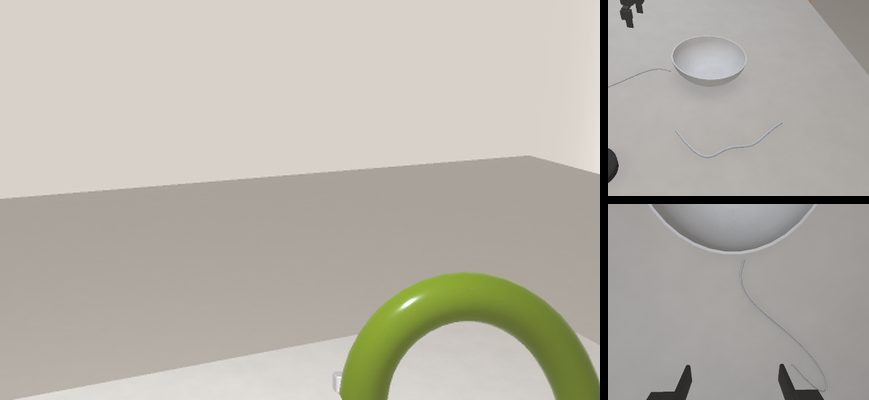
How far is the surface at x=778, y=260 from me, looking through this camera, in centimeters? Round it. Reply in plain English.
23 centimetres from the camera.
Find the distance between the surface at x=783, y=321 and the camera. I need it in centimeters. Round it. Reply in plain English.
Approximately 26 centimetres.
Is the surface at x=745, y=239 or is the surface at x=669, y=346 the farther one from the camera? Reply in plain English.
The surface at x=669, y=346 lies farther out.
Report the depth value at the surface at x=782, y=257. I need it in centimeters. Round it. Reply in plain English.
The depth is 23 centimetres.
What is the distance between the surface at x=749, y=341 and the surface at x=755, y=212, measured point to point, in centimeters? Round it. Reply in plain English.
20 centimetres
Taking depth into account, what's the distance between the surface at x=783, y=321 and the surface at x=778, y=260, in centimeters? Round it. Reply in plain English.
Straight line: 10 centimetres.
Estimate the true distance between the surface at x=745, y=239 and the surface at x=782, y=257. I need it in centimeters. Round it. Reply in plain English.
roughly 7 centimetres
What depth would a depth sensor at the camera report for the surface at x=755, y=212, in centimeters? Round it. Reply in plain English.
21 centimetres, roughly.
